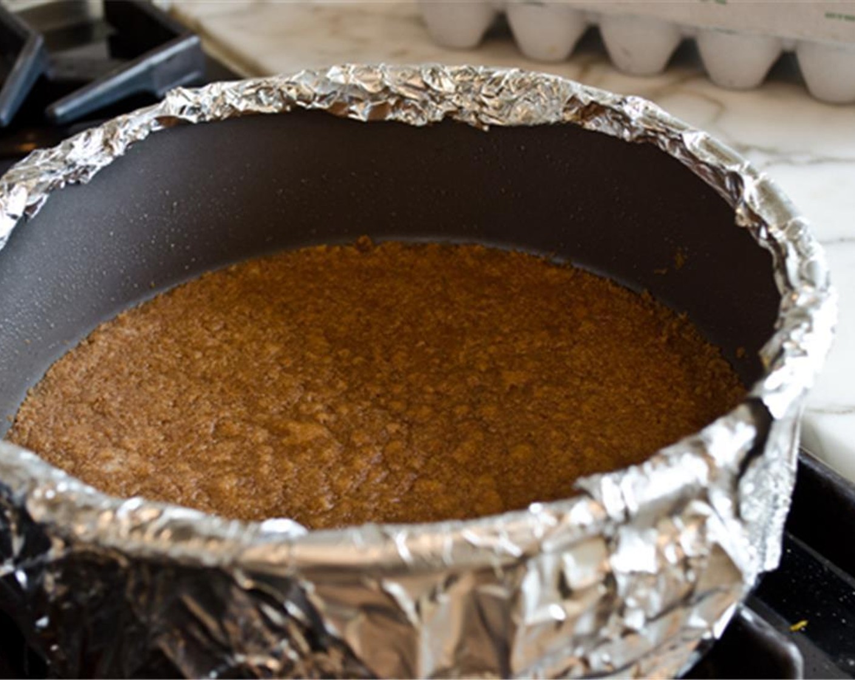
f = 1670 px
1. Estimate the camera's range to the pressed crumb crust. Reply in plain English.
In camera coordinates, the pressed crumb crust has a depth of 525 mm.
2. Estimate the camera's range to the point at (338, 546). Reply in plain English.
In camera coordinates, the point at (338, 546) has a depth of 375 mm.
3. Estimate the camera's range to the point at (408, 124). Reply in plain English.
In camera coordinates, the point at (408, 124) has a depth of 565 mm.
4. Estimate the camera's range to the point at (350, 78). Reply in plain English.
In camera coordinates, the point at (350, 78) has a depth of 558 mm.
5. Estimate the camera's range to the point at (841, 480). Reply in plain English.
In camera coordinates, the point at (841, 480) has a depth of 472 mm.
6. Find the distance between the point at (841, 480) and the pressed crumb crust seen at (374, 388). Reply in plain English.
The segment joining the point at (841, 480) and the pressed crumb crust seen at (374, 388) has a length of 146 mm.
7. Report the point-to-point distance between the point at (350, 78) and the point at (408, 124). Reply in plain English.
The point at (350, 78) and the point at (408, 124) are 25 mm apart.
